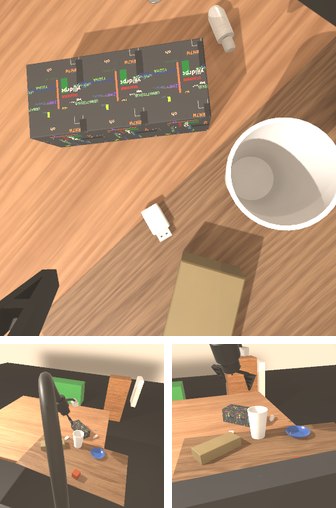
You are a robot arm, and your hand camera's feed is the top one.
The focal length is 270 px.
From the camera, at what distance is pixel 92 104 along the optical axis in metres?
0.240

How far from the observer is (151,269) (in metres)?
0.281

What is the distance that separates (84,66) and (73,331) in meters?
0.269

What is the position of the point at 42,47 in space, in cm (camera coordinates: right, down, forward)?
(-14.7, -14.1, 31.4)

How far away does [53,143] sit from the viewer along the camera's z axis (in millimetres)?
275

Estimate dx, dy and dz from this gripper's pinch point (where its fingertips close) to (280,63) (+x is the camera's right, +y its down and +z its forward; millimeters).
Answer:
(106, -145, 195)

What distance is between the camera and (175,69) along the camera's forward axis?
9.23 inches

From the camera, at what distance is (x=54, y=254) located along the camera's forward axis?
0.295 metres

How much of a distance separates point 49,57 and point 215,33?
19.1cm

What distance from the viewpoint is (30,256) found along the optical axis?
0.977 ft

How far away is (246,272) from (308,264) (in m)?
0.059

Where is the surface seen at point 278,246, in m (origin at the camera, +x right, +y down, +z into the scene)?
(0.109, 0.077, 0.270)

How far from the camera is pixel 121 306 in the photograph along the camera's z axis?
281mm

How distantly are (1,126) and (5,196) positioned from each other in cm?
8.2

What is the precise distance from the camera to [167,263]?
28.0 centimetres

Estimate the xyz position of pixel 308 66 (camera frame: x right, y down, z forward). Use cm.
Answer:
(14.4, -10.4, 27.9)

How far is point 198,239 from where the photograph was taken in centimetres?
27.8

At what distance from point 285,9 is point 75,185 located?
294 mm

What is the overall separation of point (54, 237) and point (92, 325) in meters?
0.102
